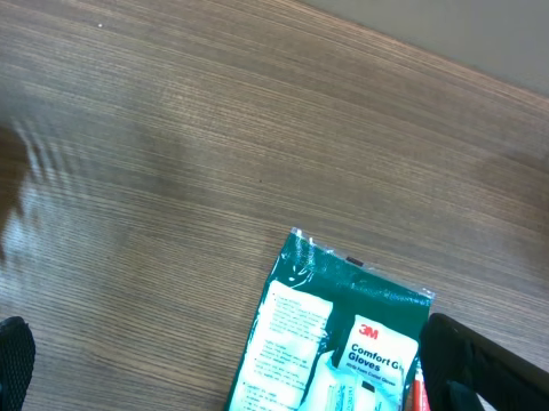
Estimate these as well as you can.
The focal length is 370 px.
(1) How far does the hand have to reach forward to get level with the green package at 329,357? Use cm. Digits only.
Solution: 13.1
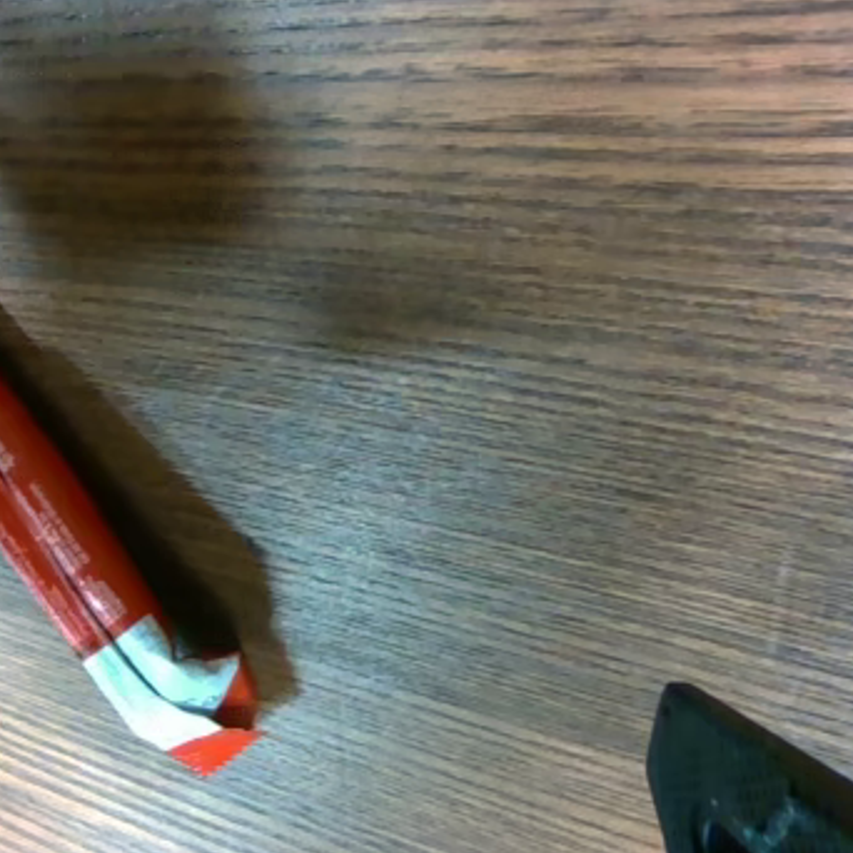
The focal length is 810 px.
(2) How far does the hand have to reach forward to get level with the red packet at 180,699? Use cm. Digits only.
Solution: 3.1
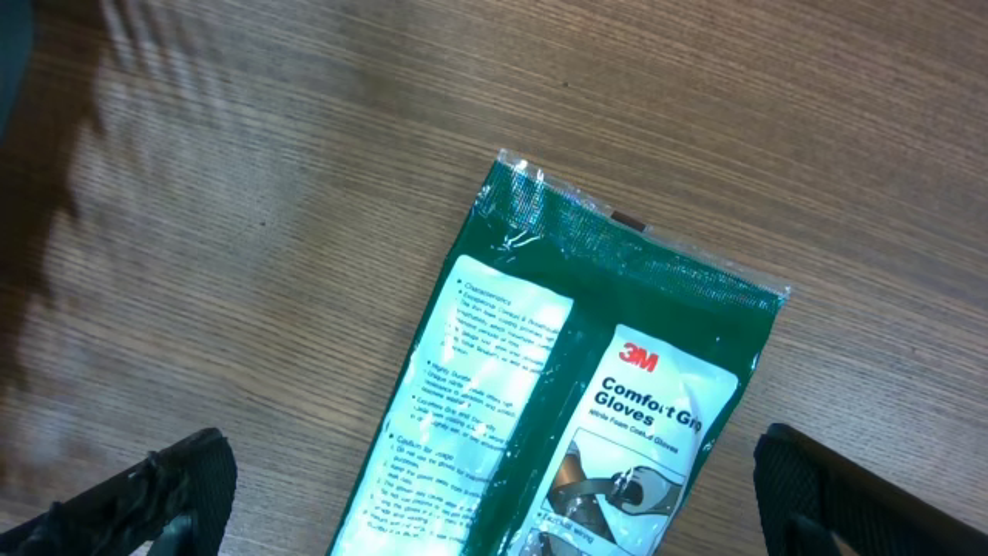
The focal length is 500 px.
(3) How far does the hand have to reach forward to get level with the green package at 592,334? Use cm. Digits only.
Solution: 10.7
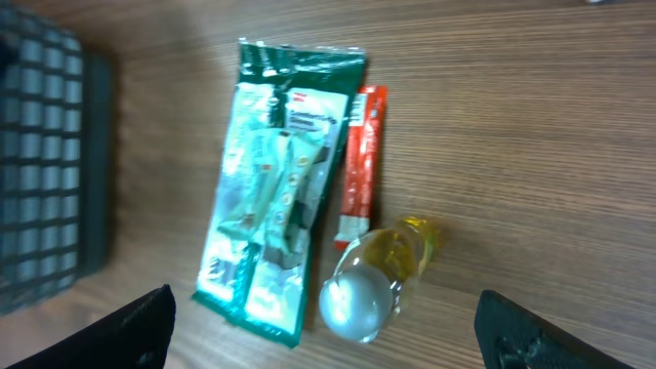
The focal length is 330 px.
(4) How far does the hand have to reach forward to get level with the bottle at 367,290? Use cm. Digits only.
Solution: 4.5
